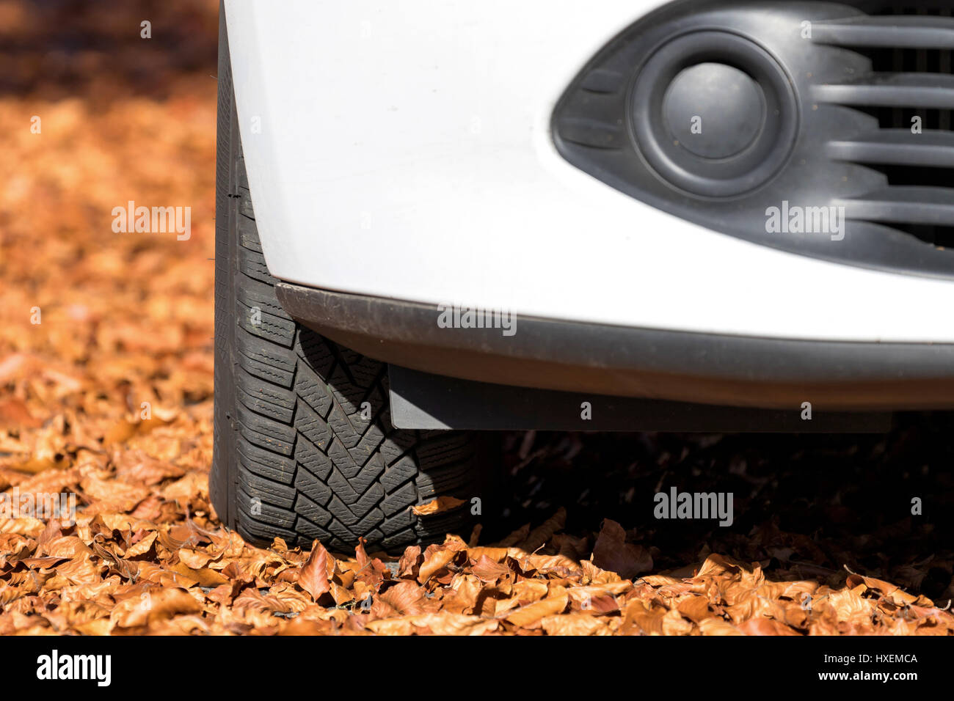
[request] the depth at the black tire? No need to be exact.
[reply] ~1262mm
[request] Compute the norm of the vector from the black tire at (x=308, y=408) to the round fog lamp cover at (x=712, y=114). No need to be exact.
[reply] ~448mm
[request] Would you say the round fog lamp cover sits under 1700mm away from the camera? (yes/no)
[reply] Yes
